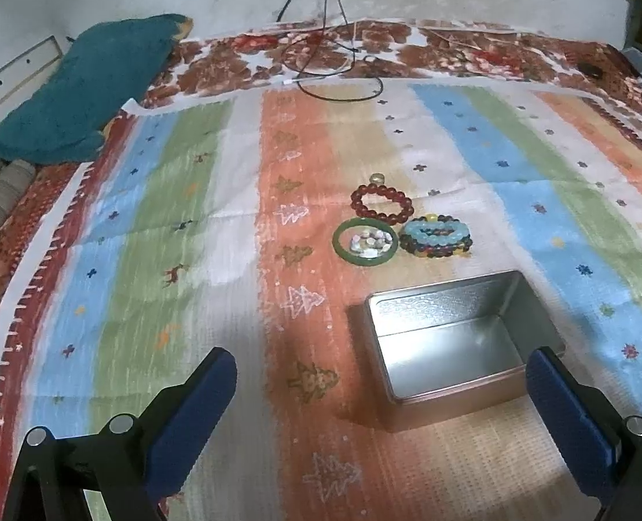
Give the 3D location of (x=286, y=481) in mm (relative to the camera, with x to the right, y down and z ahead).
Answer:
(-32, 163, 227)

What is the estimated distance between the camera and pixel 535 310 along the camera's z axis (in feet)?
0.84

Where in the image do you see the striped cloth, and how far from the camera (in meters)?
(190, 230), 0.426 meters

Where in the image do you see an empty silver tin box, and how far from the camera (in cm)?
(452, 340), 30.1 cm

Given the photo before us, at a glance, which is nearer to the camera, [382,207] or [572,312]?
[572,312]

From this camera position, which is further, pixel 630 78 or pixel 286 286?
pixel 630 78

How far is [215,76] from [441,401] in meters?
0.87

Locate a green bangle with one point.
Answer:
(366, 243)

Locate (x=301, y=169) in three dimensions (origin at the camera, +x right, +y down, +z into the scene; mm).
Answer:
(-29, -130, 499)

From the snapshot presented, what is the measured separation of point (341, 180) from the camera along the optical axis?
47.8 centimetres

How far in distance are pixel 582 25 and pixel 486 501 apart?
148.6cm

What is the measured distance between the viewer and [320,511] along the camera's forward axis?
0.690 ft

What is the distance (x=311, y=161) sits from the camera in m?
0.51

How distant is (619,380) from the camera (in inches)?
9.40

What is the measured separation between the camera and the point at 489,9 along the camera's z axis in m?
0.86

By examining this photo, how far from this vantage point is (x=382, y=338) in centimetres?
31.1

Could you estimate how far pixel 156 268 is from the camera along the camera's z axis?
38.9 cm

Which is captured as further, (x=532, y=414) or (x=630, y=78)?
(x=630, y=78)

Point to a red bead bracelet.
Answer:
(380, 205)

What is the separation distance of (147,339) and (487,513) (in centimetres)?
33.6

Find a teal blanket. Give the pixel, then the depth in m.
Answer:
(98, 85), 0.640 m

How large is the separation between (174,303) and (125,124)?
523 mm
